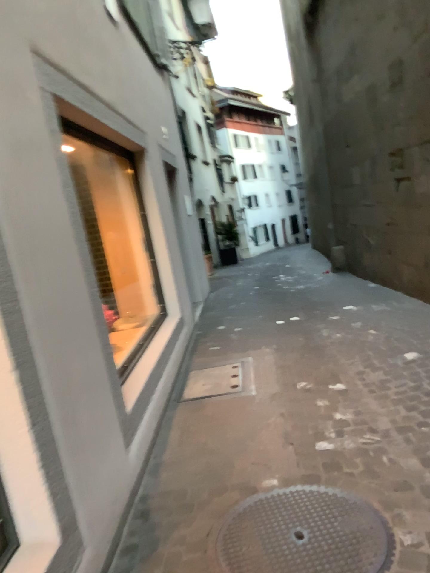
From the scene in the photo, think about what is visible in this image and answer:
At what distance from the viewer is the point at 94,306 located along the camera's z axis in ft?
7.41

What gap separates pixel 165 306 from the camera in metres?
4.84

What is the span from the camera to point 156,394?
319 cm

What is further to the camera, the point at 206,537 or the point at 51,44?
the point at 51,44

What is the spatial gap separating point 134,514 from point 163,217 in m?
3.21

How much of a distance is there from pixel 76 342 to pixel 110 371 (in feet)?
1.31

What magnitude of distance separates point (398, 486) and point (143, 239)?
3295mm

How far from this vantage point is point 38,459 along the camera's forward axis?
5.20 feet

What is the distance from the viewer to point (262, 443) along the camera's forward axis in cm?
273

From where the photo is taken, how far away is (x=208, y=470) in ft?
8.32

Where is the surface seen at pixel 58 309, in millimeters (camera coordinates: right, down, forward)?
(-611, 112, 1861)

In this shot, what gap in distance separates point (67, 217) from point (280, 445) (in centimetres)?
169

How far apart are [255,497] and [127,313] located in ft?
7.78

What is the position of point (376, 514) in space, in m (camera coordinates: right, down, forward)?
(0.68, 0.98, 1.98)

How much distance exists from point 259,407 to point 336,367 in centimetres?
85

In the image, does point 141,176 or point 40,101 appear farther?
point 141,176

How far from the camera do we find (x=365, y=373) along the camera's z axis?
11.4 ft

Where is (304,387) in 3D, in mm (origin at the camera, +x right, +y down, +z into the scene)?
(657, 776, 3438)

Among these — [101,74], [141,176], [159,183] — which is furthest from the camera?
[159,183]

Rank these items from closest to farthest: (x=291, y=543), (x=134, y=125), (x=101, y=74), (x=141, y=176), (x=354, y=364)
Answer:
(x=291, y=543), (x=101, y=74), (x=354, y=364), (x=134, y=125), (x=141, y=176)

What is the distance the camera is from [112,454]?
214 centimetres

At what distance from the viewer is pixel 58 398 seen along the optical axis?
1721mm
